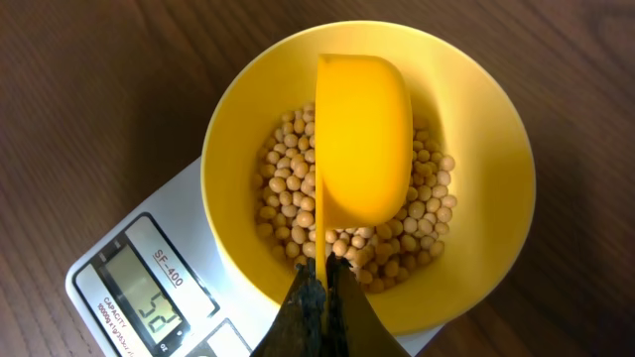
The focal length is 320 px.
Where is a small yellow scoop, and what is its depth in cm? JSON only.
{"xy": [362, 98], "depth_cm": 9.4}
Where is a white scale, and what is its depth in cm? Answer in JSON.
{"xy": [164, 306], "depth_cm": 16.5}
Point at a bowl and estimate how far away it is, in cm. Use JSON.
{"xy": [459, 99], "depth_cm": 13.5}
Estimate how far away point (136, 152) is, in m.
0.21
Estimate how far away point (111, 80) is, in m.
0.23
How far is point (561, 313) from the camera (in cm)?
17.6
